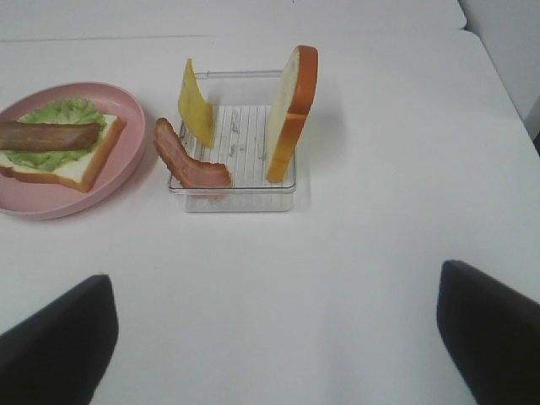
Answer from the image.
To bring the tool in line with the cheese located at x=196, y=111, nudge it left.
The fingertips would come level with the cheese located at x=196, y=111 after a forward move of 41.9 centimetres.
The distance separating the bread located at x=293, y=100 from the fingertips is 29.9 centimetres.
